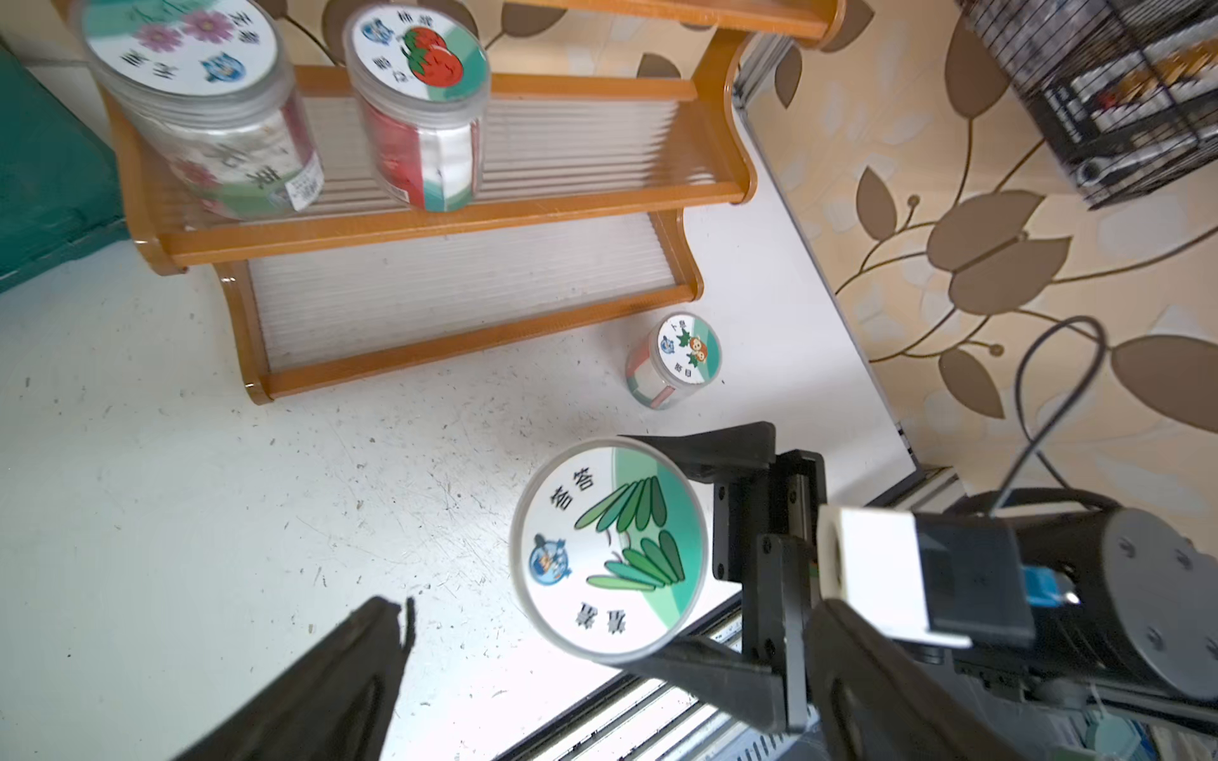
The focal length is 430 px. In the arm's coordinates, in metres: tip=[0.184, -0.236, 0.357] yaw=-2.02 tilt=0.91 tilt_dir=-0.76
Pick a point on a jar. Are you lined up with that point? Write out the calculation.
Jar: at (188, 61)
Spot straight below the gripper: (532, 596)
Error right in the image ≈ -0.181 m
Error up in the image ≈ 0.229 m
Image right, in the arm's axes = (cos(yaw), sin(yaw)) = (cos(-2.02), sin(-2.02)) = (-0.434, -0.901)
Image up, in the arm's axes = (-sin(yaw), cos(yaw)) = (0.901, -0.434)
Move = error right × image right + error up × image up = -0.181 × (-0.434, -0.901) + 0.229 × (0.901, -0.434) = (0.285, 0.064) m
New position = tip + move = (0.184, -0.236) + (0.285, 0.064) = (0.469, -0.172) m
Distance to move = √(0.285² + 0.064²) = 0.292 m
Lined up (within 0.02 m)? 0.292 ≥ 0.02, so no
